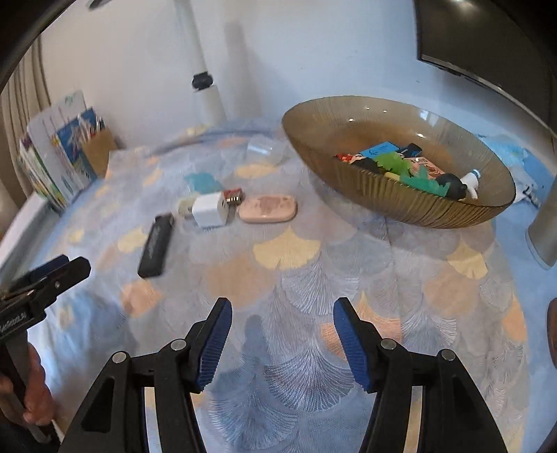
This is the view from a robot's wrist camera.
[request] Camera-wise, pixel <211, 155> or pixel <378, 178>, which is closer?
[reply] Pixel <378, 178> is in front.
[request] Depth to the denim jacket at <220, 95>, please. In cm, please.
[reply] This image doesn't seem to have a denim jacket in it.
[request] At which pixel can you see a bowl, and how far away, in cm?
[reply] <414, 206>, 11.6 centimetres
